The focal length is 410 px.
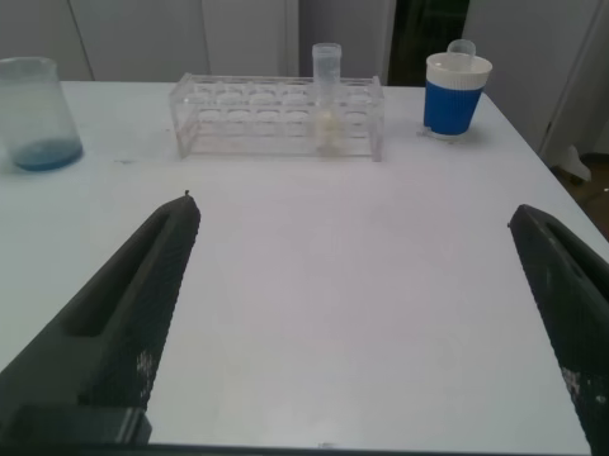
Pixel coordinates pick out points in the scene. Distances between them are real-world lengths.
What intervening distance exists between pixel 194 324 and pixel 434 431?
0.585 feet

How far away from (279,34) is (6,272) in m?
0.901

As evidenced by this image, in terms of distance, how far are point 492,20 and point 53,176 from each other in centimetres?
144.2

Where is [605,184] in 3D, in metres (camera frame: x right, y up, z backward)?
(1.267, 0.184, -1.671)

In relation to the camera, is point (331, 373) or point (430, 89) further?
point (430, 89)

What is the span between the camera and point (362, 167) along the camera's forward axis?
47.0 centimetres

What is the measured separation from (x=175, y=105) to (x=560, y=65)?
1.463 metres

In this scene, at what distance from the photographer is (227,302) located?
1.052ft

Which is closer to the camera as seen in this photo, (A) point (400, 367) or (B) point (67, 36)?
(A) point (400, 367)

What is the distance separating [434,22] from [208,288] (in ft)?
8.437

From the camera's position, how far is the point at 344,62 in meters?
1.266

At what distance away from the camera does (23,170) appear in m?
0.473

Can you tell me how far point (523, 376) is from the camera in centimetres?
26.7

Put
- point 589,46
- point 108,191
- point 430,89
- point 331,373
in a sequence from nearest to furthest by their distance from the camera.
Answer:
point 331,373 < point 108,191 < point 430,89 < point 589,46

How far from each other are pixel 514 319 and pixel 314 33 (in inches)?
46.88

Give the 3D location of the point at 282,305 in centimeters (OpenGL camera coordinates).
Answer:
(-1.7, -6.0, -31.7)

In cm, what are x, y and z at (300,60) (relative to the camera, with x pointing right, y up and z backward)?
(-1.2, 51.1, -125.9)

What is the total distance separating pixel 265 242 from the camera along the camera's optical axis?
0.374m

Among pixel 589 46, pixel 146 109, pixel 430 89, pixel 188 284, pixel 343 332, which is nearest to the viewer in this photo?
pixel 343 332

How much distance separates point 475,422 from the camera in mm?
245

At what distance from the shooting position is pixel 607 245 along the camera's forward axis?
1.195 ft

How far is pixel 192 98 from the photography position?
1.574 feet
